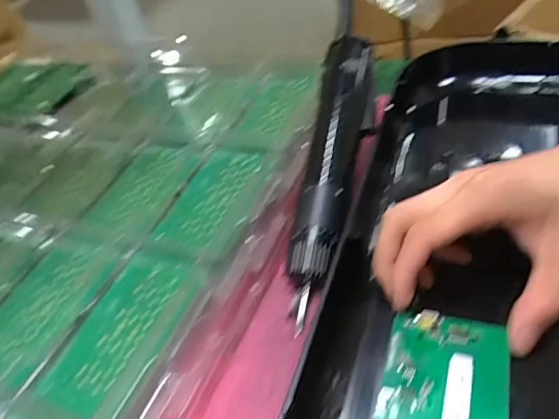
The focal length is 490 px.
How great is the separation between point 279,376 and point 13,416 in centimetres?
14.2

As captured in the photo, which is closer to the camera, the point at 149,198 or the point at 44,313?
the point at 44,313

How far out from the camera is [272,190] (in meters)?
0.34

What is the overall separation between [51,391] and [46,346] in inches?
1.34

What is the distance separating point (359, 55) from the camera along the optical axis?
0.37 meters

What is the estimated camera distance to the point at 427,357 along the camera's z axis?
10.26 inches

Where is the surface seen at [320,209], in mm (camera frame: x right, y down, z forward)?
(28, 0, 337)

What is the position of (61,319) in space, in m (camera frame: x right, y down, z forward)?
(-0.136, 0.069, 0.305)

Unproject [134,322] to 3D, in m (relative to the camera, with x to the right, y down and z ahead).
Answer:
(-0.087, 0.067, 0.292)

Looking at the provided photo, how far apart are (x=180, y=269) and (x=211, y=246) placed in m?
0.03

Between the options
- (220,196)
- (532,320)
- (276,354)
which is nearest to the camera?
(532,320)

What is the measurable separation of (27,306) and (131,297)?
0.241 feet

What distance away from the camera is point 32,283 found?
33.2cm

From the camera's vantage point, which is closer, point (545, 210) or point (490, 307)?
point (545, 210)

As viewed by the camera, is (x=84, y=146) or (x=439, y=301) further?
(x=84, y=146)

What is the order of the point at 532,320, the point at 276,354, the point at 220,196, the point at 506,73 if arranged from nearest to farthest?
the point at 532,320
the point at 276,354
the point at 220,196
the point at 506,73

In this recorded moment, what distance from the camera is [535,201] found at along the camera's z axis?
25.4cm

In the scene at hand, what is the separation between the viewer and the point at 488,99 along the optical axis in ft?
1.41

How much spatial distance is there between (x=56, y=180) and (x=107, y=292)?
0.512 ft

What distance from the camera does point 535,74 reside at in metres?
0.41

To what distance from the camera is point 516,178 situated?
0.843ft

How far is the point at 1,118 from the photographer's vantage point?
501mm

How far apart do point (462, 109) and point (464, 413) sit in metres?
0.28
